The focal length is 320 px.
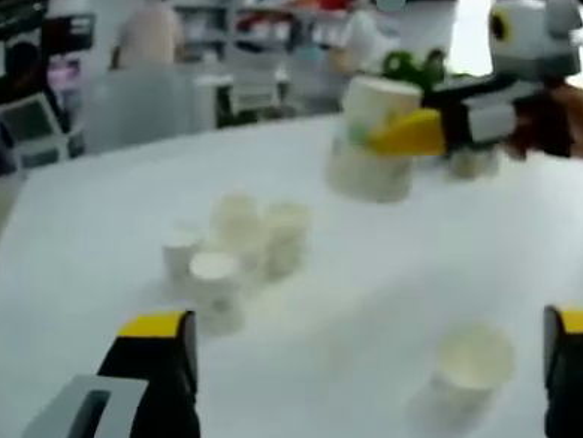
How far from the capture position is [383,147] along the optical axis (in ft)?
0.659

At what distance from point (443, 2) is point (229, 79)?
486.8 cm

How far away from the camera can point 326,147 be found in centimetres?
94.4

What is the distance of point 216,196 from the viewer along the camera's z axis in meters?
0.659

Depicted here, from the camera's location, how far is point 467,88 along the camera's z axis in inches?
8.86

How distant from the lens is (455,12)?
4440mm

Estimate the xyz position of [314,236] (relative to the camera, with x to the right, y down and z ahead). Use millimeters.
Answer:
(38, 29, 524)

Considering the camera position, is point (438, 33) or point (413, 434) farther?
point (438, 33)

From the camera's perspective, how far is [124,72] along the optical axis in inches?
36.31

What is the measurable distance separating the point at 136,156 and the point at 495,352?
0.988 meters

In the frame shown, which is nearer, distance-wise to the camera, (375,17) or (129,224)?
(129,224)

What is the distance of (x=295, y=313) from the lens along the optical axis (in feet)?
1.244

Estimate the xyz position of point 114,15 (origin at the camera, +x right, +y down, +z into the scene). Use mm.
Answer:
(-2849, -2764, 3477)

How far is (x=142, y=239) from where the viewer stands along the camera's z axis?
0.512 m

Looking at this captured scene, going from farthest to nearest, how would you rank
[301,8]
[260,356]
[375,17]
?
1. [301,8]
2. [375,17]
3. [260,356]

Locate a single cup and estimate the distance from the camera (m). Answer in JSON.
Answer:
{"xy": [474, 359], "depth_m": 0.211}

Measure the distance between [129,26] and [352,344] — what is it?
2.474 metres

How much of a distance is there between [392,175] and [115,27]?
510.6 centimetres

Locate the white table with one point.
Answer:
(90,242)
